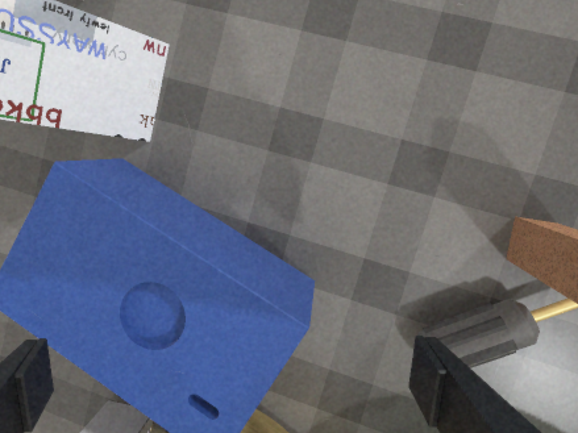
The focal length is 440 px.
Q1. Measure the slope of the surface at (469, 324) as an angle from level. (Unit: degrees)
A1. 67

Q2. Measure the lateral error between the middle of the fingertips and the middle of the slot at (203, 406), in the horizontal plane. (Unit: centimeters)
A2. 3.1

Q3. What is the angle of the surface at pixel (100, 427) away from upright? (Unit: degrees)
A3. 0

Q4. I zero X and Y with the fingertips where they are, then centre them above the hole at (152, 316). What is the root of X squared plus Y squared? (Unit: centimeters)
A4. 3.3

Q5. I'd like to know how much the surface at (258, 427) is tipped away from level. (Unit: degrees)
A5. 90

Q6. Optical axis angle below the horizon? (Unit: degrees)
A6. 80

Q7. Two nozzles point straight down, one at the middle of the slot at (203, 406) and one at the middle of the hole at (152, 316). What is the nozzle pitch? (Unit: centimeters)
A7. 3.4

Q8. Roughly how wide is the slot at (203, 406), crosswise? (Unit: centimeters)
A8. 0.5

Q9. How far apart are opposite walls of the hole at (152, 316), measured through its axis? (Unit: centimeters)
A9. 2.3

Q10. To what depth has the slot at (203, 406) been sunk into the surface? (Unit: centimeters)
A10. 0.6

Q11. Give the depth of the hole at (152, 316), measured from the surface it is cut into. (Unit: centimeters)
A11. 0.4

